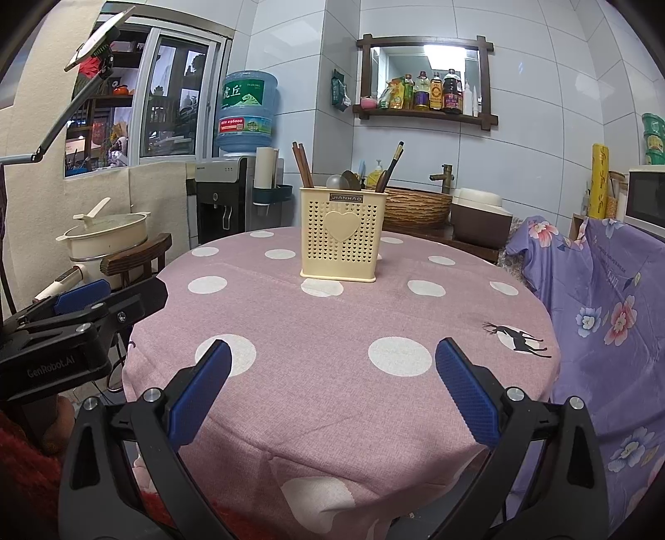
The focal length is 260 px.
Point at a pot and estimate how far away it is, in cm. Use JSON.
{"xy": [119, 239], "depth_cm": 47.9}
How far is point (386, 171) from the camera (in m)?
0.423
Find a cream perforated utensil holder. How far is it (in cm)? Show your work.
Pixel: (343, 222)
Edge pixels: (301, 232), (380, 237)
Apparent size = √((380 − 301)² + (237 − 232)²) = 79 px
True size ≈ 12.9 cm
Distance = focal length × true size / apparent size = 260 × 12.9 / 79 = 42.5 cm
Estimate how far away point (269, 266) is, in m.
0.489
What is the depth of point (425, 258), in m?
0.594
